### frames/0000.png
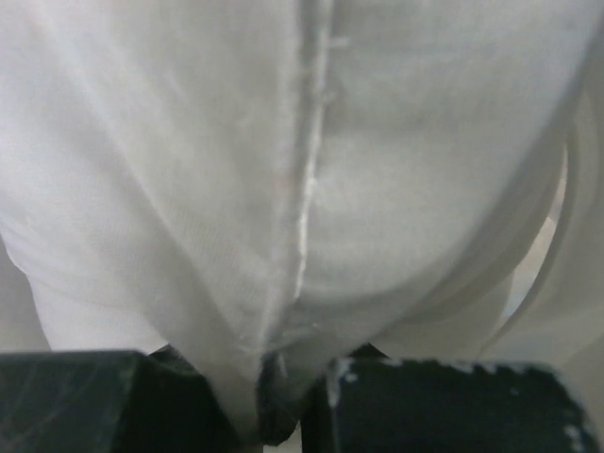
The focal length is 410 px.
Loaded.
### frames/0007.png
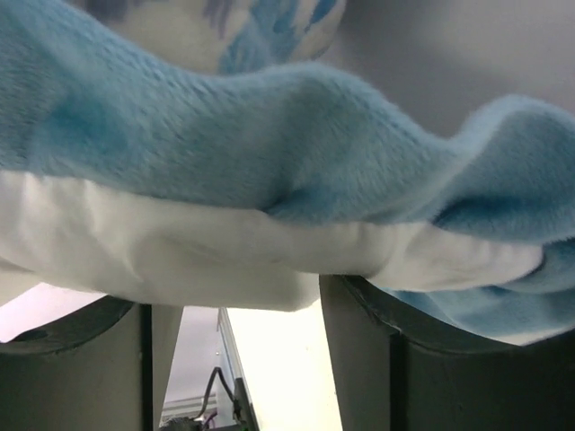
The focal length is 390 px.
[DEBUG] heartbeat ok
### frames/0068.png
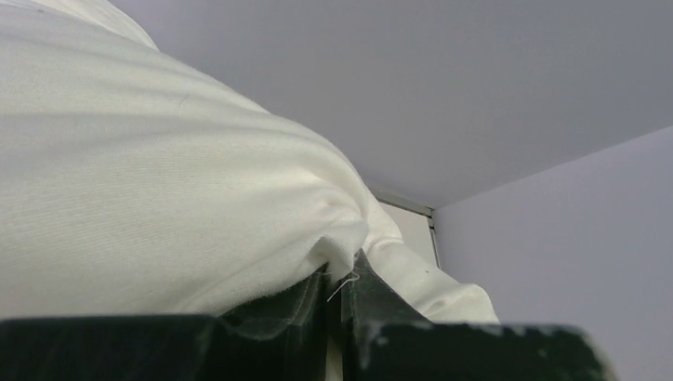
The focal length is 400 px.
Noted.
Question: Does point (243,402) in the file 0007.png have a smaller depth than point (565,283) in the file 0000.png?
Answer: No.

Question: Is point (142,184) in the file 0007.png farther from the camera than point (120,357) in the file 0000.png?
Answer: Yes.

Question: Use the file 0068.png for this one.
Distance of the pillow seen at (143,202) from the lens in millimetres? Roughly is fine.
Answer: 157 millimetres.

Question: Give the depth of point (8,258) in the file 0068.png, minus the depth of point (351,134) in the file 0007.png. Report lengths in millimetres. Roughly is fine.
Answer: 70 millimetres.

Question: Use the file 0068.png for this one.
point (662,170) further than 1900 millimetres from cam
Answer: No.

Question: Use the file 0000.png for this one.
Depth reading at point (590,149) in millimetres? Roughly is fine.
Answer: 165 millimetres.

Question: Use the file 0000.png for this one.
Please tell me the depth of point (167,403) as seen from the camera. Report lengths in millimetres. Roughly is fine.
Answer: 39 millimetres.

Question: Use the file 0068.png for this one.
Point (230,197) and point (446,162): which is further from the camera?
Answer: Point (446,162).

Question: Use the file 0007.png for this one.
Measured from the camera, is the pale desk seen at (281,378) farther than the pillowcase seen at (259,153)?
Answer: Yes.

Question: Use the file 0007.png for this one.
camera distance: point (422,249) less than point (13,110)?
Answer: No.

